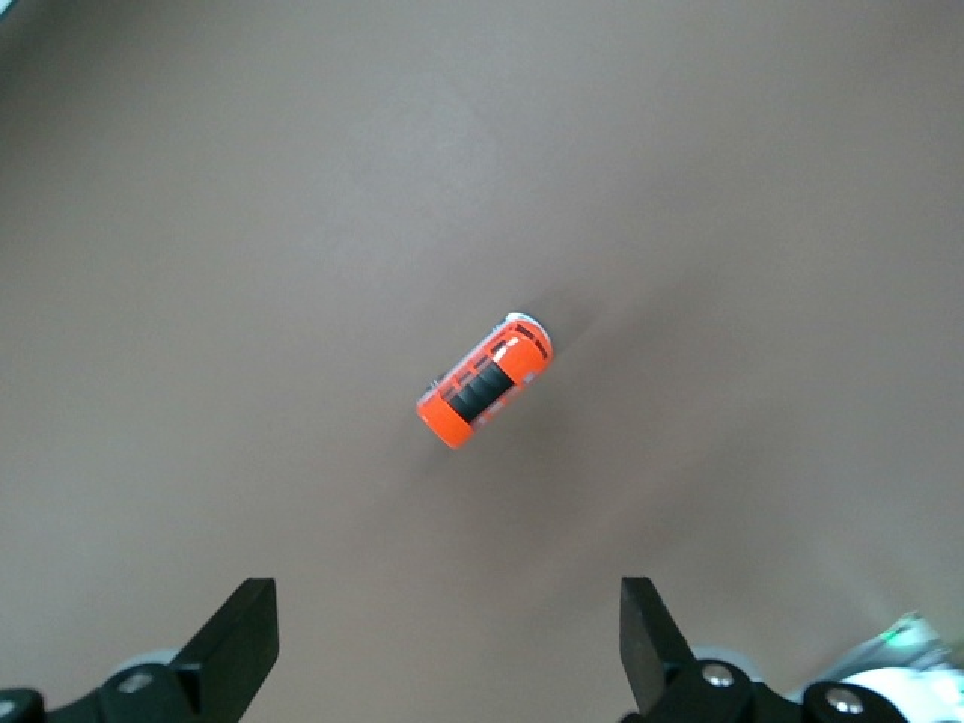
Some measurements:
Question: Does the TCP fall short of the bus at (482, 383) after 0.14m along its heading? Return a boolean.
Answer: true

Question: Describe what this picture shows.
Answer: A small orange toy vehicle with a black roof panel lies on a plain greyish-brown surface, with two black gripper fingers at the bottom and a shiny, pale object in the lower right corner.

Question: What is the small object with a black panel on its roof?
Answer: An orange toy vehicle, like a bus

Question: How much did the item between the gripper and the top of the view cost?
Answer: Can't tell its price from the photo.

